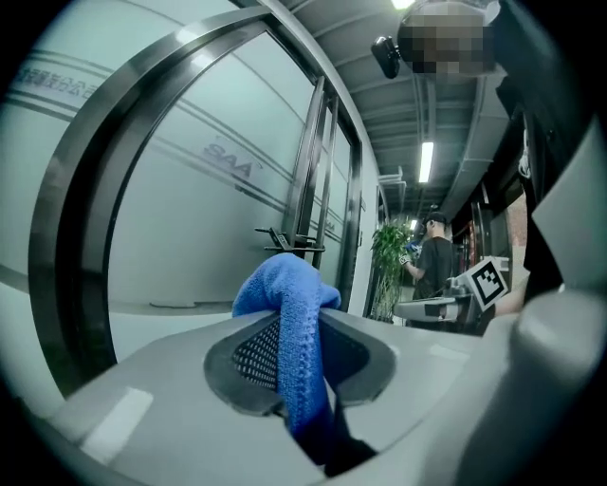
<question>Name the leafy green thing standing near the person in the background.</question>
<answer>It is a tall potted-style plant with green leaves.</answer>
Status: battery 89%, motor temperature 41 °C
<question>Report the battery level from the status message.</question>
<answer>The battery level is 89%.</answer>
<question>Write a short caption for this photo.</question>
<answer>Gripper holding a blue cloth indoors</answer>
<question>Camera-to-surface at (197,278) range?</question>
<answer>368 millimetres.</answer>
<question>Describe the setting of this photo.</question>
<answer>It is an indoor corridor or office space with frosted glass panels and doors in dark frames.</answer>
